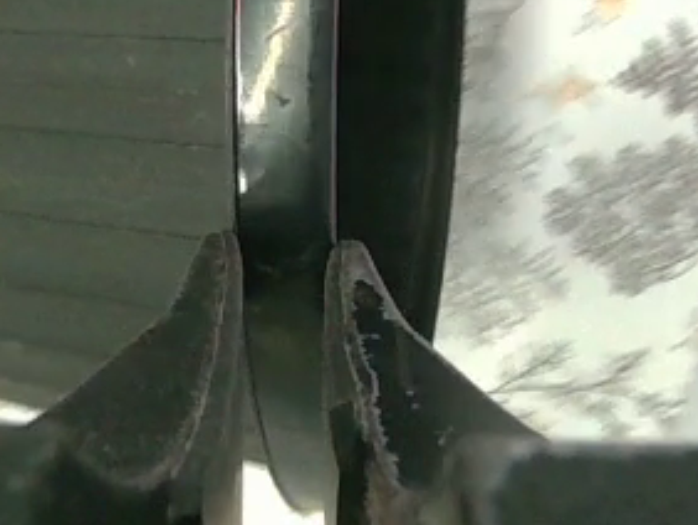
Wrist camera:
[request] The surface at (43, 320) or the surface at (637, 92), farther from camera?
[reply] the surface at (637, 92)
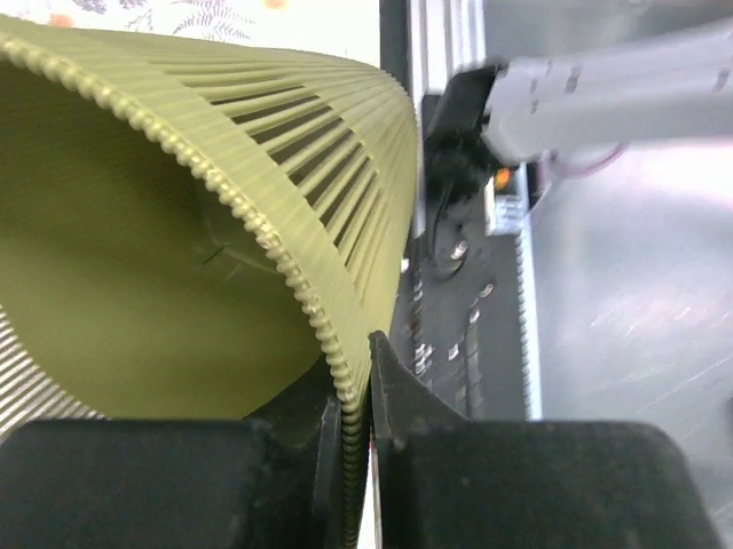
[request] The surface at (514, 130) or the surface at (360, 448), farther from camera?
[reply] the surface at (514, 130)
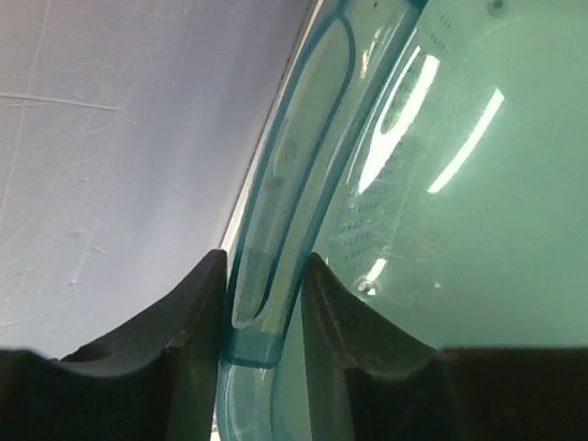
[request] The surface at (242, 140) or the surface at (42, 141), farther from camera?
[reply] the surface at (242, 140)
